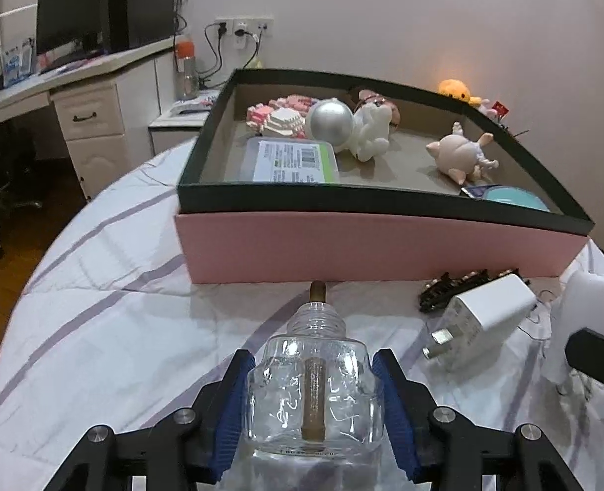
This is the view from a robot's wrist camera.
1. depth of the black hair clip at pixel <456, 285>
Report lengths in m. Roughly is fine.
0.16 meters
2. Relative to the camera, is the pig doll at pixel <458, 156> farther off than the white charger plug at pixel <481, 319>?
Yes
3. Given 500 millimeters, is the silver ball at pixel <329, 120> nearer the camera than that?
Yes
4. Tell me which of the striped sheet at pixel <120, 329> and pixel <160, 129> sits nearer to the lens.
The striped sheet at pixel <120, 329>
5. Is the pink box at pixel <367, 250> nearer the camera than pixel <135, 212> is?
Yes
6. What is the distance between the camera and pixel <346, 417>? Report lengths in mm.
82 millimeters
